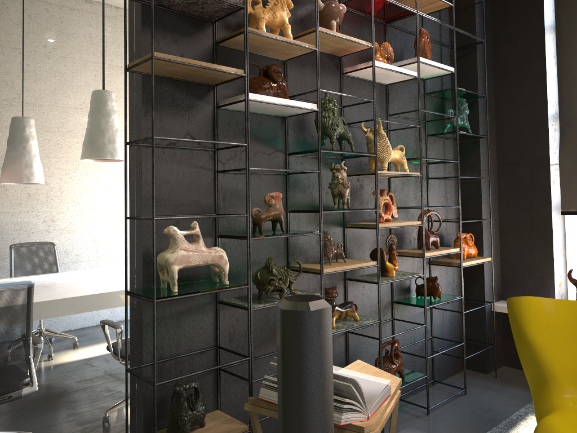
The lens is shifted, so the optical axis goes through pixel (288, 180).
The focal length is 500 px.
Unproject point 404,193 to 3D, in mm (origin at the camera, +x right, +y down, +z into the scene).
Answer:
(868, 95, 3719)

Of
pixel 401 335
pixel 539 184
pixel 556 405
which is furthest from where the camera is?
pixel 539 184

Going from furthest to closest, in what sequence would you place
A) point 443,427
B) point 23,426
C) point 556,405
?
point 443,427 > point 556,405 > point 23,426

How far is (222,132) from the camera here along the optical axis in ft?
8.61

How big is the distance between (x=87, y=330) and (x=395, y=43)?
2825 millimetres

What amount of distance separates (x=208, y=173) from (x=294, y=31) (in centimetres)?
108

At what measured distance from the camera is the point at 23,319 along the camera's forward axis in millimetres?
2010

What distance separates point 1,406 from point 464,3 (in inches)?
168

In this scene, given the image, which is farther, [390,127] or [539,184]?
[539,184]

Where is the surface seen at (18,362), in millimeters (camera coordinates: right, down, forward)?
(-1078, 727, 1992)

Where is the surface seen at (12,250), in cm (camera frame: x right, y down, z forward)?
(-110, 28, 199)

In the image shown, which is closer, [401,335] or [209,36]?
[209,36]

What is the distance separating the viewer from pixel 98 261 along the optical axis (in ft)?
7.29

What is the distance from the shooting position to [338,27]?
3292 mm

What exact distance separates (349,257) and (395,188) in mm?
705

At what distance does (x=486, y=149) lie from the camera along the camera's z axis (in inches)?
167

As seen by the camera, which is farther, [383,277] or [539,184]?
[539,184]

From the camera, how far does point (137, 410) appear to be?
2312 millimetres

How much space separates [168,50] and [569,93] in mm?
3187

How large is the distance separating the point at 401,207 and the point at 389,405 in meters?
1.58

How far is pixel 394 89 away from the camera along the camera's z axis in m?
3.69

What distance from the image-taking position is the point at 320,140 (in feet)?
8.97

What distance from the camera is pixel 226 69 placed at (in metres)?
2.34
